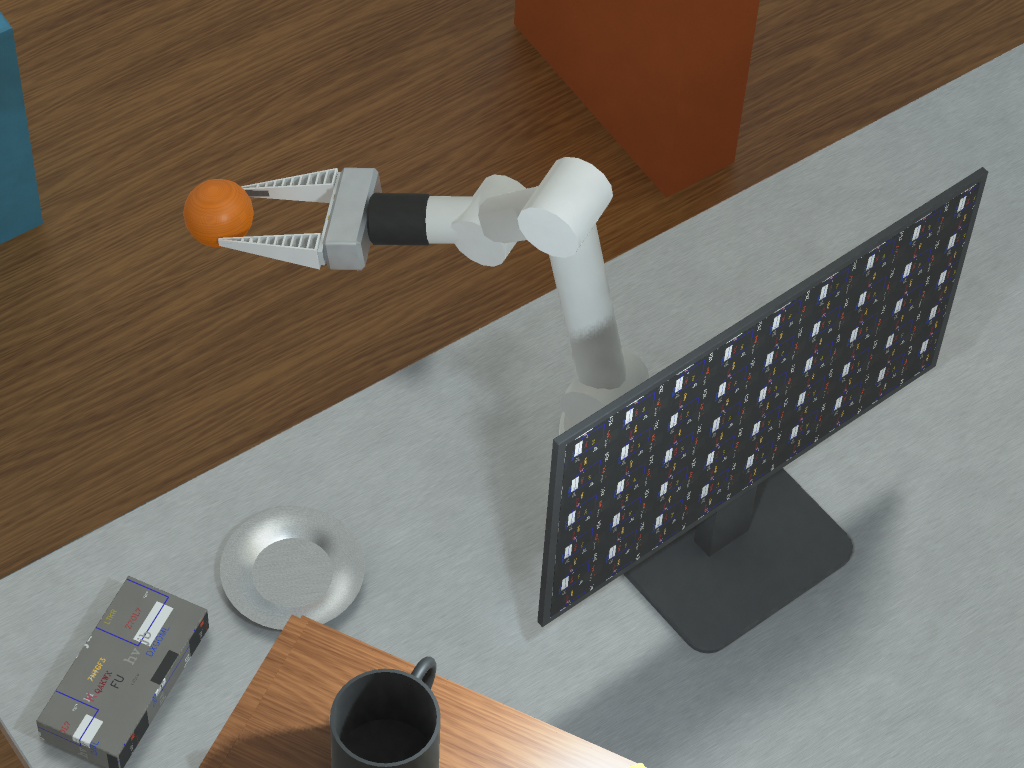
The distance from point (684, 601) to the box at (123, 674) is 0.58 m.
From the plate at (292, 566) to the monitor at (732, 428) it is 0.51 m.
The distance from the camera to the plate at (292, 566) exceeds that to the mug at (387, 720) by 0.65 m.
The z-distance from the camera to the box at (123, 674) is 2.93 m.
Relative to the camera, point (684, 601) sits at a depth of 3.03 m.
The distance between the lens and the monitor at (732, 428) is 2.84 m.
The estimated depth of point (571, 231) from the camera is 2.82 m.
